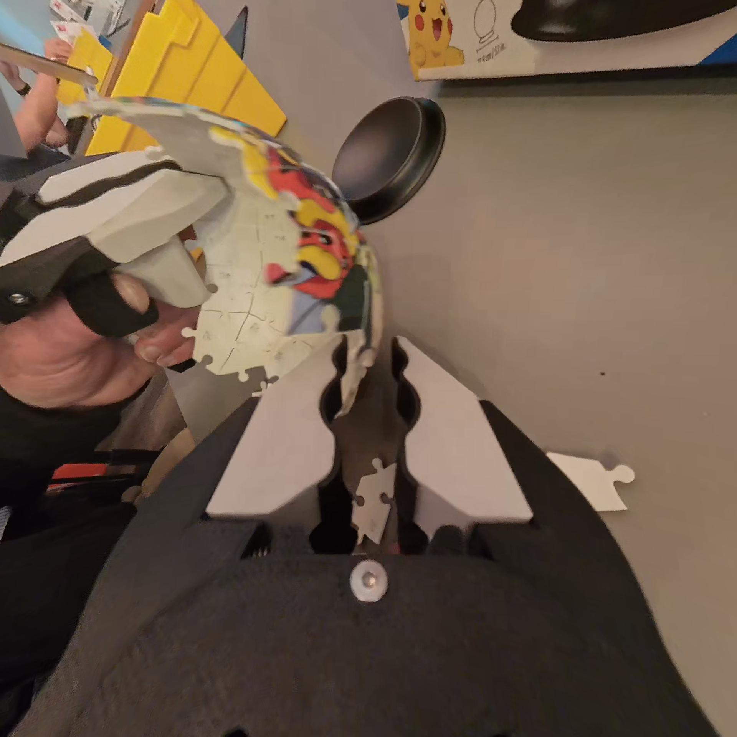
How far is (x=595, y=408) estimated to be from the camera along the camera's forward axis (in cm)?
11.7

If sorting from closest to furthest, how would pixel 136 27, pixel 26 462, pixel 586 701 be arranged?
pixel 586 701 < pixel 26 462 < pixel 136 27

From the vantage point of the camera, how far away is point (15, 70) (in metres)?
1.52

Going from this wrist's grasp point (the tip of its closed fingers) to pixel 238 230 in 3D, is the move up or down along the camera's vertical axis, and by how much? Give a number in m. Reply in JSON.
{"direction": "up", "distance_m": 0.053}

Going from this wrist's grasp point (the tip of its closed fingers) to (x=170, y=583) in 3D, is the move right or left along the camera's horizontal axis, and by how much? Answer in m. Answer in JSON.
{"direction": "left", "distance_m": 0.034}

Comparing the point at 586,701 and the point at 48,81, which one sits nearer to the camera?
the point at 586,701

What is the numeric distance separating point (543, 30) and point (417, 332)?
13.9 centimetres

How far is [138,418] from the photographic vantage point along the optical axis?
2070 mm

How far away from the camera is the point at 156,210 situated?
12.4cm

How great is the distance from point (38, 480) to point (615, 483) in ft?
1.44

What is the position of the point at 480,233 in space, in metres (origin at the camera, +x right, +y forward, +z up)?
(0.058, 0.161, 0.070)

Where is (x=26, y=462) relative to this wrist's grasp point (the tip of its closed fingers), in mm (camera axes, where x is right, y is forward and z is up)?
(-266, 88, -88)

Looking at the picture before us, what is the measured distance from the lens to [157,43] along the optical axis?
36.5 centimetres

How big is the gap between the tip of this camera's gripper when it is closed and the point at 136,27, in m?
1.73

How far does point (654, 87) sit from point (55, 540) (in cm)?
45.3

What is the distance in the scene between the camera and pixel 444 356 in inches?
6.23

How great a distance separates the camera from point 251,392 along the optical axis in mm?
250

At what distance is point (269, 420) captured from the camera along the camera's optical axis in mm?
86

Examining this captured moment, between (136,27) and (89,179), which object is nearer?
(89,179)

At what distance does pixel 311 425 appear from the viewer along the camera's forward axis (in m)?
0.08

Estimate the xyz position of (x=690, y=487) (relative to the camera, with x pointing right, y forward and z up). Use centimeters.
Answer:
(10.2, 9.8, -3.8)

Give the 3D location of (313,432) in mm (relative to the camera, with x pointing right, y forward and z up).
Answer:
(-15, 82, -17)

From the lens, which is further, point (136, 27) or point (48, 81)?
point (48, 81)

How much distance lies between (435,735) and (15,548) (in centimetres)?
33.7

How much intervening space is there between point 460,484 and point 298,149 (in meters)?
0.33

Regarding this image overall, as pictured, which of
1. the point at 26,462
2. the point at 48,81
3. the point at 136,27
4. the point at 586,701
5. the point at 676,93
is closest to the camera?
the point at 586,701

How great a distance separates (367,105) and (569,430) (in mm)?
271
